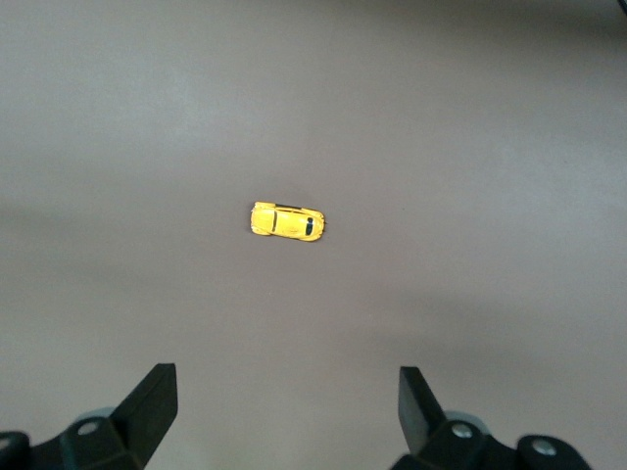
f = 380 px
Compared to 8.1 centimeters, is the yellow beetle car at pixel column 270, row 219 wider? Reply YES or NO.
NO
